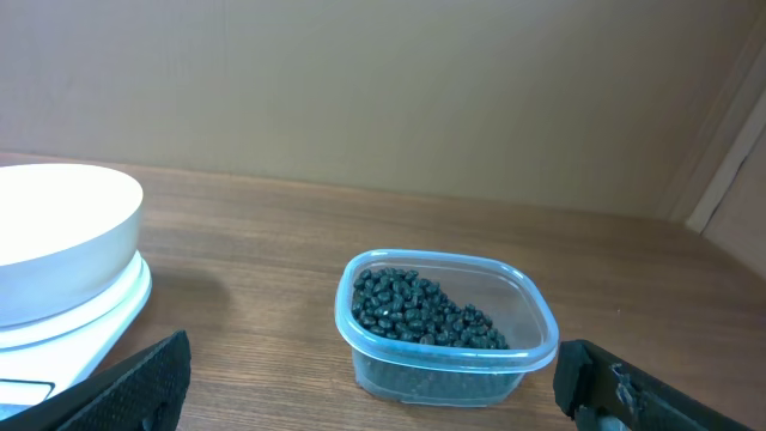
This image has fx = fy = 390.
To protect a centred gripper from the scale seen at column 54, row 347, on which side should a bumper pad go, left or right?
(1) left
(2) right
1
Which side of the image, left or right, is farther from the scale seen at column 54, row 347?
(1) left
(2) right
2
